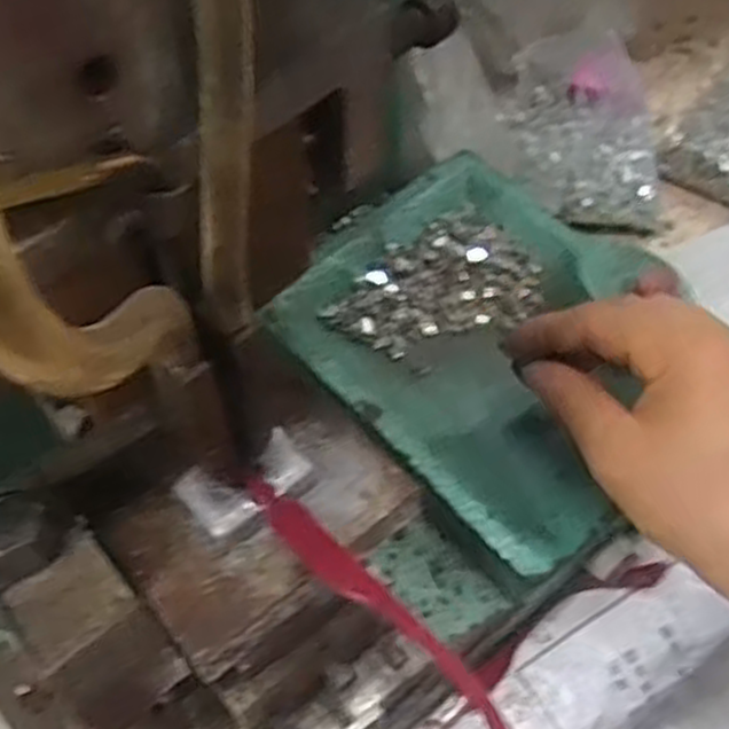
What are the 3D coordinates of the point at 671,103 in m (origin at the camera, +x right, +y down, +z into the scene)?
(0.194, -0.165, 0.609)

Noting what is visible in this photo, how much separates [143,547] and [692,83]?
531 mm

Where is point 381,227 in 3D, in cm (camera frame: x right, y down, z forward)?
(0.8, -6.8, 46.7)

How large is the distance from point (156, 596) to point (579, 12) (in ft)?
1.707

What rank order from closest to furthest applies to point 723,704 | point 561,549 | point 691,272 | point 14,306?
point 14,306, point 561,549, point 691,272, point 723,704

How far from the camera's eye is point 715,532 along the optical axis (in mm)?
319

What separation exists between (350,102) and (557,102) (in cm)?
38.2

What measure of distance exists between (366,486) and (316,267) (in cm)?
21.2

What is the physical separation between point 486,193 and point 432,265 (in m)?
0.056

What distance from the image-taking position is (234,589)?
0.243 metres

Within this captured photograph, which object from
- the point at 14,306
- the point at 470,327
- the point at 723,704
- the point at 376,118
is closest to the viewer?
the point at 14,306

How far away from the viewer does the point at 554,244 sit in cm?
46.6

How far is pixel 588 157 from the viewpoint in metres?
0.537

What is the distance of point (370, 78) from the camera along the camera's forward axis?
202mm

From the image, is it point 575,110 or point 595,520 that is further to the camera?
point 575,110

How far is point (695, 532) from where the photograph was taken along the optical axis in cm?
32.3

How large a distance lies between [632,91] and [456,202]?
13.1 cm

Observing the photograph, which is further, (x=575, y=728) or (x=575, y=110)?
(x=575, y=110)

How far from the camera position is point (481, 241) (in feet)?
1.545

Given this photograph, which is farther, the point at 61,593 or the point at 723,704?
the point at 723,704

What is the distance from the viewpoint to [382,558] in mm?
403

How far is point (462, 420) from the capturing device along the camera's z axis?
418mm

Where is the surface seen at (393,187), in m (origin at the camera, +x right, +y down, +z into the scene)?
(0.015, -0.090, 0.479)
